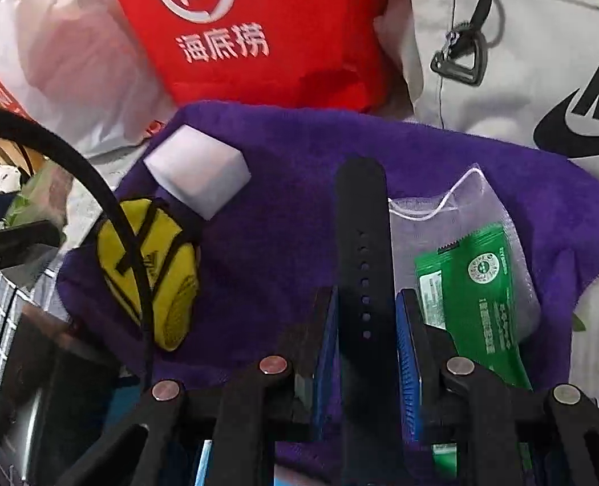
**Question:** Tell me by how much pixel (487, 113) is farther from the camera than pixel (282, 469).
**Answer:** About 6.2 centimeters

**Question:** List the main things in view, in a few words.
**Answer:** black strap, white block, yellow-and-black item, green packet, mesh pouch, purple cloth, red bag, Nike item

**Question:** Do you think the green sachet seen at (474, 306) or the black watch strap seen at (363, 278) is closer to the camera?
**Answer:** The black watch strap

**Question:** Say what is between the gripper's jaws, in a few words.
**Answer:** a black strap with holes

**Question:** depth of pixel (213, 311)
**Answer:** About 21.9 centimeters

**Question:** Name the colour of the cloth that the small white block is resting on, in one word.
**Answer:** purple

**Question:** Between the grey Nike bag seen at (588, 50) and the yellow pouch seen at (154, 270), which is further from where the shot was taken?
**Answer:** The yellow pouch

